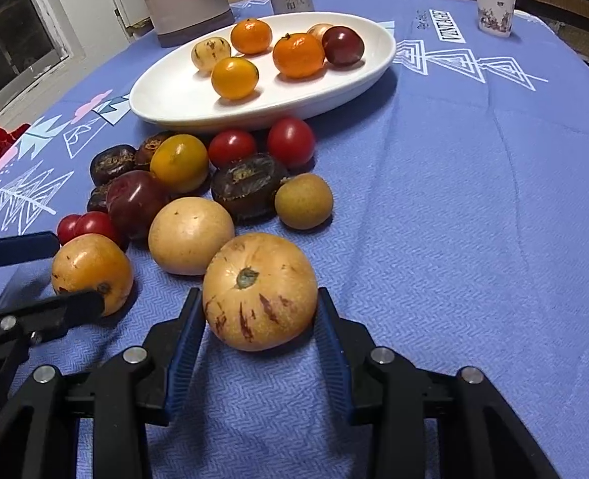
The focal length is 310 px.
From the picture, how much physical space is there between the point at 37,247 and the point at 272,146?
162 millimetres

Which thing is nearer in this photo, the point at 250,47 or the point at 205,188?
the point at 205,188

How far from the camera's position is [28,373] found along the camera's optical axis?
0.402 feet

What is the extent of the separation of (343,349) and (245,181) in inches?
4.20

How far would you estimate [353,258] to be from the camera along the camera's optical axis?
0.148 meters

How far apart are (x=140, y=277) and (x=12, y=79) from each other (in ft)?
5.044

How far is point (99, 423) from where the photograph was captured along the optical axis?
4.9 cm

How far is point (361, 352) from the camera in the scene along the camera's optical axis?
85mm

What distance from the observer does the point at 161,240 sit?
0.138 metres

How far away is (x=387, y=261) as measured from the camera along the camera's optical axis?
5.68 inches

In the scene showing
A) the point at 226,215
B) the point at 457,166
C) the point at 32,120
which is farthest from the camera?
the point at 32,120

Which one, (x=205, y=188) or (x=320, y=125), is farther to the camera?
(x=320, y=125)

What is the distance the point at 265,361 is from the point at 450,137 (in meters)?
0.184

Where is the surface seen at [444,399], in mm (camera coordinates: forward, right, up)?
(69, 41, -43)

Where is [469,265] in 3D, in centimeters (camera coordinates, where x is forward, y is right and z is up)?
(13.4, 8.6, -1.4)

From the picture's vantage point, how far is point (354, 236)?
15.6 cm

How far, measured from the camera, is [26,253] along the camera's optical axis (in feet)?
0.452

